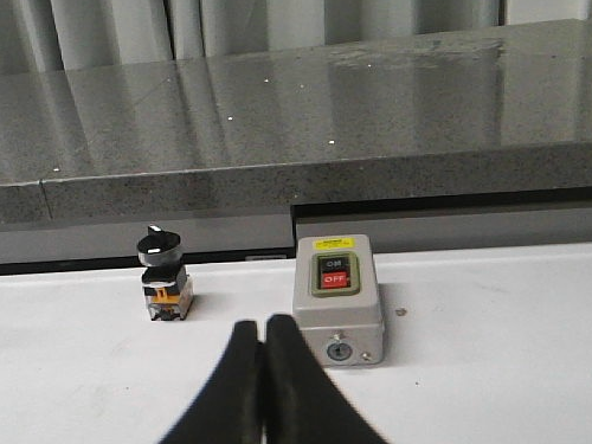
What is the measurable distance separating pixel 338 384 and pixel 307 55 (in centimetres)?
71.7

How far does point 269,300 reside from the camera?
0.483m

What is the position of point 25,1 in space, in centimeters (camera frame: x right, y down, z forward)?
(-49.8, -40.5, 104.2)

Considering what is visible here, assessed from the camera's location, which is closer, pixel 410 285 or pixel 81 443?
pixel 81 443

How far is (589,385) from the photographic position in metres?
0.367

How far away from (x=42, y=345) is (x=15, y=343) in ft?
0.076

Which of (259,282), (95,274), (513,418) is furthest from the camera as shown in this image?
(95,274)

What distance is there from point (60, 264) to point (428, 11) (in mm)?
795

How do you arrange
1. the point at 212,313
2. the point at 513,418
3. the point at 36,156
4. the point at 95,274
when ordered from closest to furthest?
the point at 513,418 → the point at 212,313 → the point at 95,274 → the point at 36,156

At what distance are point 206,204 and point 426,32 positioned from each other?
0.717 meters

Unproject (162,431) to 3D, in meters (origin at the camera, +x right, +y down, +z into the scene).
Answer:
(-0.082, 0.129, 0.360)

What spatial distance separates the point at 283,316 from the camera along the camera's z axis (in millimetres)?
115

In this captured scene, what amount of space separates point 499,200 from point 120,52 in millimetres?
830

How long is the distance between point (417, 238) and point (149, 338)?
247 millimetres

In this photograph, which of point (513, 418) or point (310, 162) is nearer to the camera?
point (513, 418)

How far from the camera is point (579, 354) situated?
392 mm

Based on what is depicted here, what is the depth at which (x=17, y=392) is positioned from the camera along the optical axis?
404 millimetres

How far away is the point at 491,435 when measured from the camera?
33.8cm

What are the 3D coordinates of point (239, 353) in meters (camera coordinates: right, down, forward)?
(-0.009, 0.021, 0.096)

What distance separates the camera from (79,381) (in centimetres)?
40.9

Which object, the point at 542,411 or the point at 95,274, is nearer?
the point at 542,411

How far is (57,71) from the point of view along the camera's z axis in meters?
1.081

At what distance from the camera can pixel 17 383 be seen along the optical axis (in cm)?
41.2
